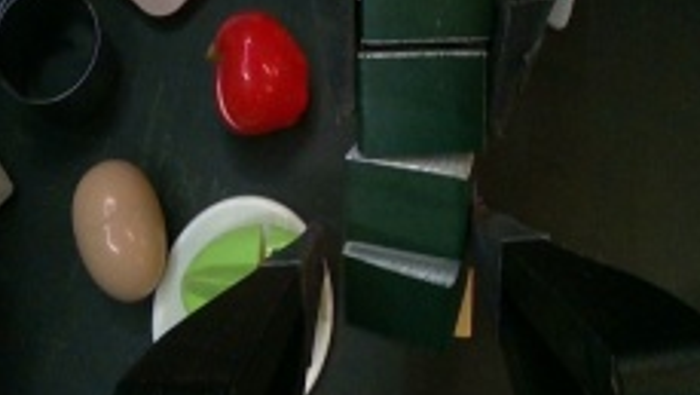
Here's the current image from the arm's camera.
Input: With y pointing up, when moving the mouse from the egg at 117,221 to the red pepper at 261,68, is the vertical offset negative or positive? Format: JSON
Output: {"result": "positive"}
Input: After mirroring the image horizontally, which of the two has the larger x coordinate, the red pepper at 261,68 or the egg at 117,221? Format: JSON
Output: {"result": "the egg"}
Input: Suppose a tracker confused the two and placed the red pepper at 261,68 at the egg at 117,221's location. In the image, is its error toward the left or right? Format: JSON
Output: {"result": "left"}
